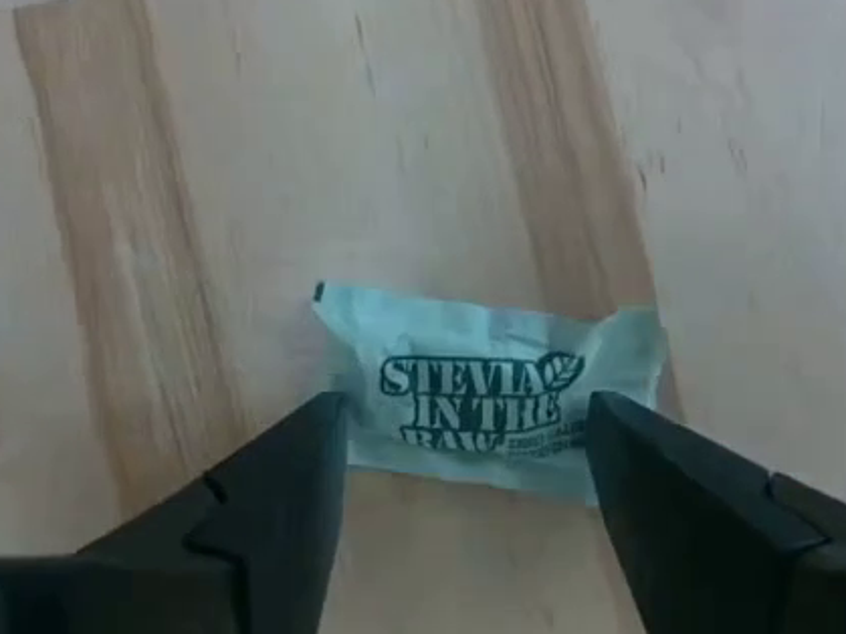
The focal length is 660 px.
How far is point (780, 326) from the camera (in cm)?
10.7
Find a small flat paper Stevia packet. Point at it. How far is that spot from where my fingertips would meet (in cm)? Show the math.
Where the fingertips would meet: at (483, 428), depth ≈ 10.9 cm
Small flat paper Stevia packet: at (489, 400), depth ≈ 10.3 cm
Forward = object depth - fingertip depth = 10.3 - 10.9 = -0.6 cm
Right of the fingertips ≈ 0.0 cm
Down from the fingertips ≈ -0.5 cm
Total distance = √(forward² + right² + down²) = √((-0.6)² + 0.0² + (-0.5)²) = 0.8 cm
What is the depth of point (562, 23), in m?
0.111
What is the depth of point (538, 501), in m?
0.108
